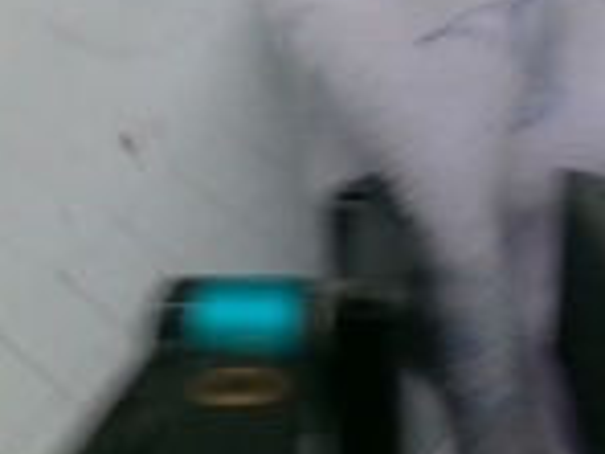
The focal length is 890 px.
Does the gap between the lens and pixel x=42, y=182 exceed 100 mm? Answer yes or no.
yes

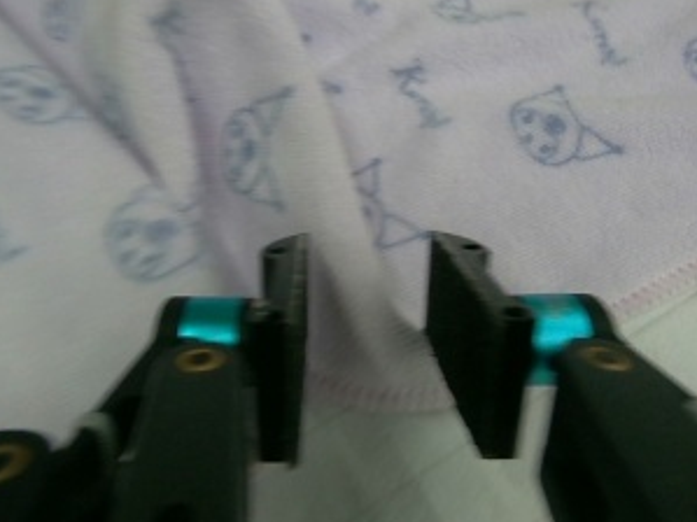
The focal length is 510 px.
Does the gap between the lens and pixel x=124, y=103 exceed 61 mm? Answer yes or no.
yes

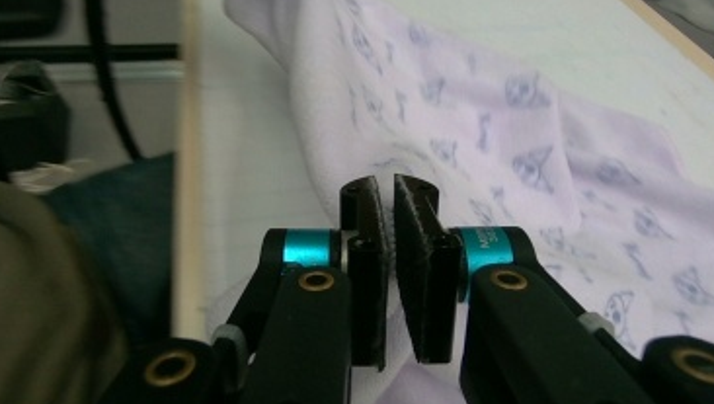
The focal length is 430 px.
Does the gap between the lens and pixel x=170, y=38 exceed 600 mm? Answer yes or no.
yes

